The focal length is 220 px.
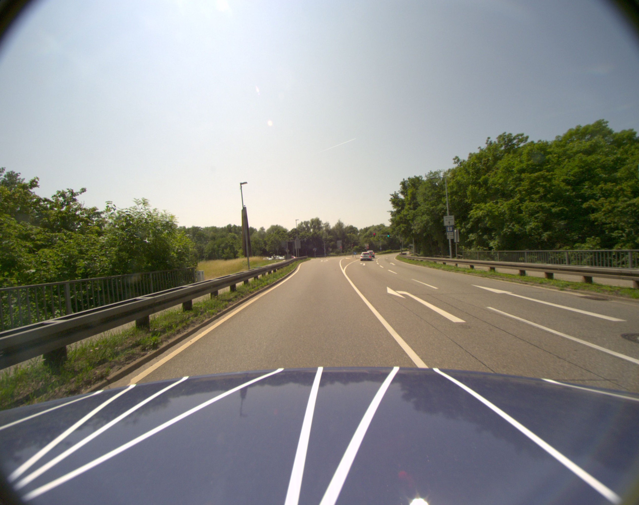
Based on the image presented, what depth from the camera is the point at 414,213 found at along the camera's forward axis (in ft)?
94.7

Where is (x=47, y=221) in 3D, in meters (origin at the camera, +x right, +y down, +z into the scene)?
(-11.21, -1.38, 9.20)

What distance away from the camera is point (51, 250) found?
27.5 feet

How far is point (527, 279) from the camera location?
9.94 m

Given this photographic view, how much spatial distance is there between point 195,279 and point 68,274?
15.6ft

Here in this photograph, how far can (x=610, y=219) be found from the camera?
1069 cm

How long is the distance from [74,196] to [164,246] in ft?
19.4

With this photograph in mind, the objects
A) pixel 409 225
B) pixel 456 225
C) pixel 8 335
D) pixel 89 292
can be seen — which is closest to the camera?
pixel 8 335

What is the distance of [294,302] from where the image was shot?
7615 mm

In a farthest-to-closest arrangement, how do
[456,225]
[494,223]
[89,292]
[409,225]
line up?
[409,225], [456,225], [494,223], [89,292]

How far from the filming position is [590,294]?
7.00 metres

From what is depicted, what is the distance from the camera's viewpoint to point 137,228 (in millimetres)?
7784

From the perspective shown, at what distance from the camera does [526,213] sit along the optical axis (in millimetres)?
16469

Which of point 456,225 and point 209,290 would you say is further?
point 456,225

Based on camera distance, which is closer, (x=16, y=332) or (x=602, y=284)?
(x=16, y=332)

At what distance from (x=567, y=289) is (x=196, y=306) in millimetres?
12039

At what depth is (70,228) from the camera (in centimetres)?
971

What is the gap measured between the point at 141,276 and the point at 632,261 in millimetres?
20260

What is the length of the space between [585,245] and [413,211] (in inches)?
672

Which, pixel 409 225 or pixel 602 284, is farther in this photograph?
pixel 409 225

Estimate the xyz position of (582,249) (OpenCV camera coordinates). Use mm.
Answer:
(14455, -288, 12408)

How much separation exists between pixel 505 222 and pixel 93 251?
2250 cm

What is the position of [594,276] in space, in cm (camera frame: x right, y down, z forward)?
(865, 69, 710)
